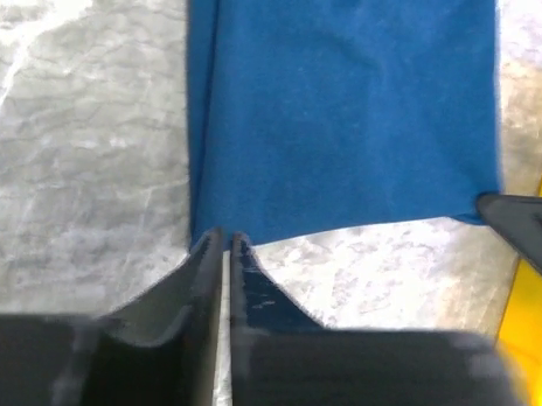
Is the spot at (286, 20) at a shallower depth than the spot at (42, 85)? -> no
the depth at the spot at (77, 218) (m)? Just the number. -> 0.188
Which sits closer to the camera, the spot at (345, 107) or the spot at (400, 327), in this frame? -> spot at (345, 107)
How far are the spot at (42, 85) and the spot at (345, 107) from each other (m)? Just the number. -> 0.155
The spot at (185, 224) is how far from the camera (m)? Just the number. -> 0.223
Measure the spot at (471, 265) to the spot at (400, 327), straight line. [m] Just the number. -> 0.110
